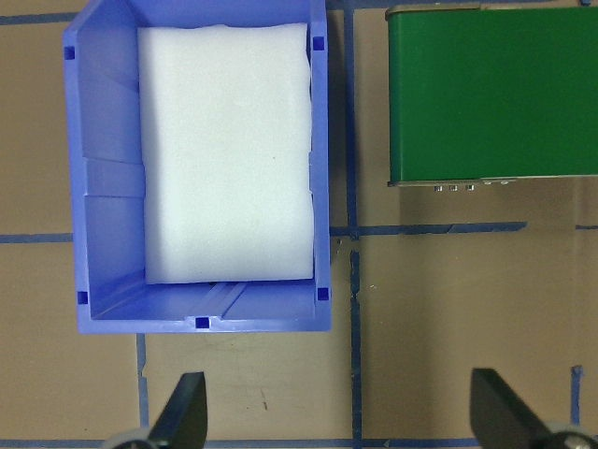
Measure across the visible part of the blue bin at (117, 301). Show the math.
True size ≈ 19.9 cm
Opposite edges: (70, 167), (327, 163)
Size in the image = √((327 - 70)² + (167 - 163)²) = 257 px
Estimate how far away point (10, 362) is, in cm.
49.3
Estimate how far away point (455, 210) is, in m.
0.459
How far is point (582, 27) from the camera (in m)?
0.377
